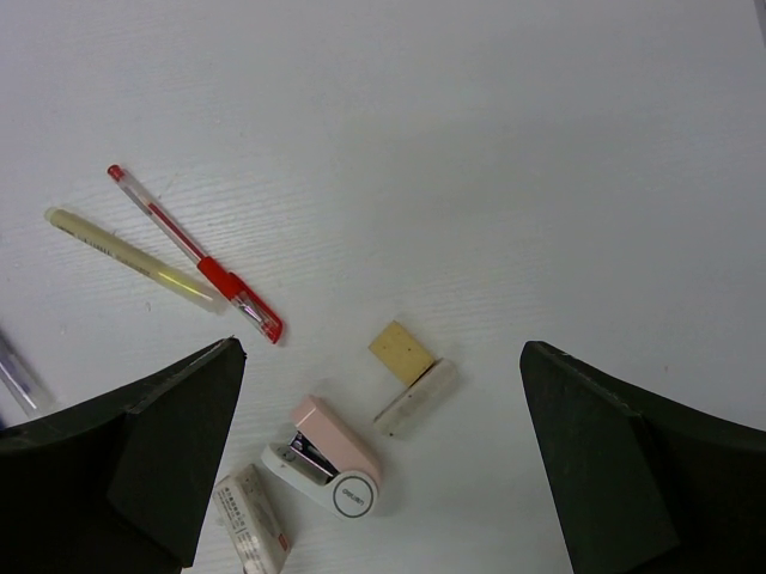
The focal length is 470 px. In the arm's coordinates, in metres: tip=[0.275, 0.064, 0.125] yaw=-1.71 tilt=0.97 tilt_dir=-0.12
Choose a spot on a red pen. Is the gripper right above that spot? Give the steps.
Red pen: pixel (232, 287)
Going straight down, the gripper lands at: (386, 346)
Offset right in the image ≈ -0.088 m
Offset up in the image ≈ 0.033 m
Image right, in the arm's axes = (cos(yaw), sin(yaw)) = (cos(-1.71), sin(-1.71)) = (-0.139, -0.990)
Image up, in the arm's axes = (-sin(yaw), cos(yaw)) = (0.990, -0.139)
Move = offset right × image right + offset up × image up = -0.088 × (-0.139, -0.990) + 0.033 × (0.990, -0.139) = (0.045, 0.083) m
Target = tip + move = (0.275, 0.064) + (0.045, 0.083) = (0.320, 0.147) m
Distance to move = √(0.045² + 0.083²) = 0.094 m
Lined up (within 0.02 m)? 0.094 ≥ 0.02, so no
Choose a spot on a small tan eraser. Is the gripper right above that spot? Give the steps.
Small tan eraser: pixel (397, 349)
Going straight down, the gripper lands at: (386, 346)
Offset right in the image ≈ 0.006 m
Offset up in the image ≈ -0.002 m
Image right, in the arm's axes = (cos(yaw), sin(yaw)) = (cos(-1.71), sin(-1.71)) = (-0.139, -0.990)
Image up, in the arm's axes = (-sin(yaw), cos(yaw)) = (0.990, -0.139)
Move = offset right × image right + offset up × image up = 0.006 × (-0.139, -0.990) + (-0.002) × (0.990, -0.139) = (-0.003, -0.006) m
Target = tip + move = (0.275, 0.064) + (-0.003, -0.006) = (0.272, 0.058) m
Distance to move = √((-0.003)² + (-0.006)²) = 0.007 m
Lined up (within 0.02 m)? 0.007 < 0.02, so yes
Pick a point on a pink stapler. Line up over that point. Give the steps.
Pink stapler: pixel (326, 460)
Going straight down, the gripper lands at: (386, 346)
Offset right in the image ≈ -0.032 m
Offset up in the image ≈ -0.060 m
Image right, in the arm's axes = (cos(yaw), sin(yaw)) = (cos(-1.71), sin(-1.71)) = (-0.139, -0.990)
Image up, in the arm's axes = (-sin(yaw), cos(yaw)) = (0.990, -0.139)
Move = offset right × image right + offset up × image up = -0.032 × (-0.139, -0.990) + (-0.060) × (0.990, -0.139) = (-0.055, 0.040) m
Target = tip + move = (0.275, 0.064) + (-0.055, 0.040) = (0.220, 0.104) m
Distance to move = √((-0.055)² + 0.040²) = 0.068 m
Lined up already (within 0.02 m)? 0.068 ≥ 0.02, so no
